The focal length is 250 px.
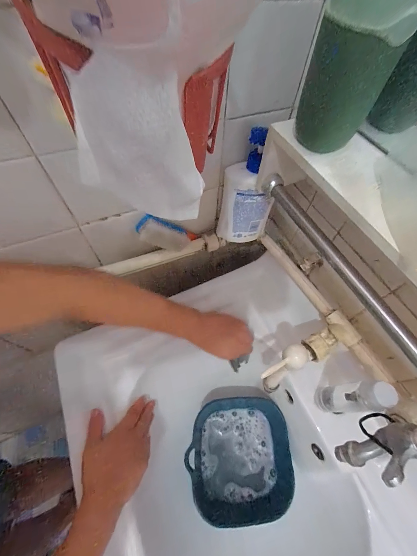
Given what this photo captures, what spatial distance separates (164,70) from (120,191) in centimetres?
7.4

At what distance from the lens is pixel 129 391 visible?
444 mm

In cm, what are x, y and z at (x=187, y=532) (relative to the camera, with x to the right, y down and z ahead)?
(-3.3, 43.8, 46.1)

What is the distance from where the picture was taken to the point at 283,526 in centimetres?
43.6

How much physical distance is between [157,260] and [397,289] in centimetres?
36.3

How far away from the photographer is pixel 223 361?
0.568 meters

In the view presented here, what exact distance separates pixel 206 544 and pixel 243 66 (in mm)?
711

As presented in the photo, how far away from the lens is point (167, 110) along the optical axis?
0.130 metres

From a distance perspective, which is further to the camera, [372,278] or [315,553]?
[315,553]

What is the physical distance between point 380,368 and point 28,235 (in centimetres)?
50.8

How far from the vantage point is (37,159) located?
26.2 cm

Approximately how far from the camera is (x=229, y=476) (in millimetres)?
491

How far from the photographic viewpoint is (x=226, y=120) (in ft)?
1.033

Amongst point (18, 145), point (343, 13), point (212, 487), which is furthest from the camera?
point (212, 487)

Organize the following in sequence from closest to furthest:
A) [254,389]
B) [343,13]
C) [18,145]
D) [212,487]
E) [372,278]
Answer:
[343,13]
[18,145]
[372,278]
[212,487]
[254,389]

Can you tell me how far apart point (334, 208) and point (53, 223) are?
15.28 inches

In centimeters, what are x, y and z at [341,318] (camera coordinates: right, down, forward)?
(21.1, 6.3, 38.4)

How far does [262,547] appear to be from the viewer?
1.403 feet

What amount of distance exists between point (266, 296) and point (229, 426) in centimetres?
27.6

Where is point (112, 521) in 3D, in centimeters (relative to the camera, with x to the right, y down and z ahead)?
(-11.8, 30.7, 34.6)

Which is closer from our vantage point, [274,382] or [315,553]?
[274,382]

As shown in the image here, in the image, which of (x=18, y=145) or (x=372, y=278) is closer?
(x=18, y=145)

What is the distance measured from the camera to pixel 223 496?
1.555 ft
